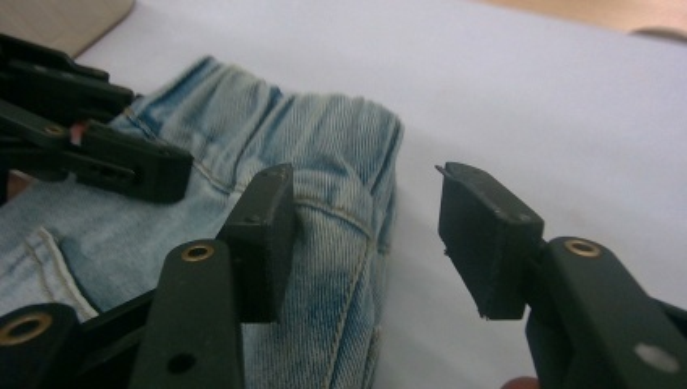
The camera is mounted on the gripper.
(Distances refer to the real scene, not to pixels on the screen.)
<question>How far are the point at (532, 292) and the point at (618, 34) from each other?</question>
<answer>7.9 inches</answer>
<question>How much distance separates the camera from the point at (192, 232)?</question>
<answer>4.7 inches</answer>
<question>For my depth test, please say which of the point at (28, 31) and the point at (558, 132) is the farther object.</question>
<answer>The point at (28, 31)</answer>
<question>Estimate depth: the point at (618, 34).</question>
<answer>7.7 inches</answer>
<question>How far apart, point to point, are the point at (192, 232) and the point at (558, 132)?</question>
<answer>6.7 inches</answer>
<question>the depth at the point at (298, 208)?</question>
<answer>3.6 inches</answer>
